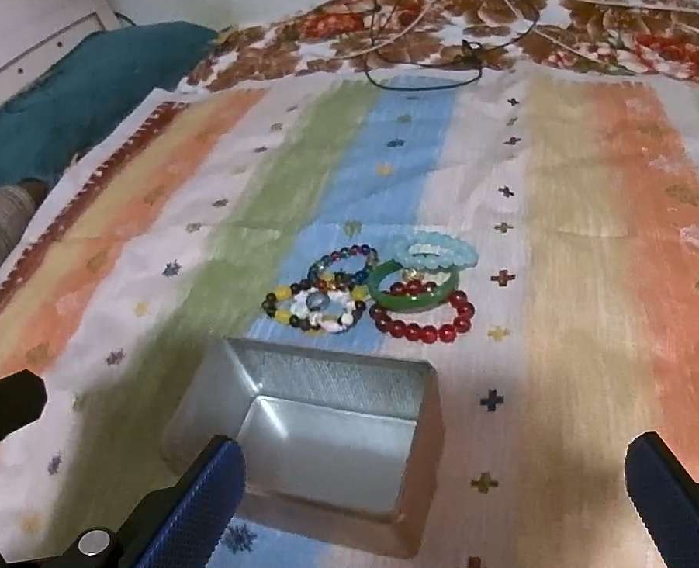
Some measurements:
**Determine whether the surface at <255, 417> is positioned farther from the camera than the surface at <435, 497>. (Y/N)**
Y

**How far is the surface at <245, 187> from where the picture was taken? Answer in a sentence.**
It's 55.7 cm away.

**Between the surface at <39, 256> and the surface at <81, 503>, what's closest to the camera? Tell me briefly.**
Should be the surface at <81, 503>.

**In three-dimensional space, how far apart are the surface at <510, 154> and the surface at <435, 497>? Tell me briefly.**
About 38.1 cm apart.

**distance camera the surface at <510, 154>
Tell me briefly.**
49.2 cm.

**Give the depth of the surface at <177, 510> relative to the camera. Tell me briefly.**
About 8.1 cm.

**dist the surface at <81, 503> to the surface at <39, 256>? Tell me briefly.**
Estimated: 42.9 cm.

